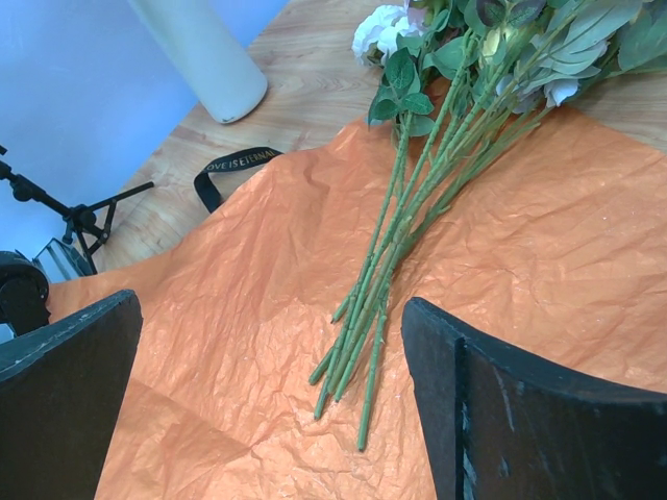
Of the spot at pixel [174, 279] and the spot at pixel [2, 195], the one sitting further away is the spot at pixel [2, 195].
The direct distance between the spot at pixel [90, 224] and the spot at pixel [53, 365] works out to 59.2 centimeters.
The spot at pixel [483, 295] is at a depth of 32.1 centimeters.
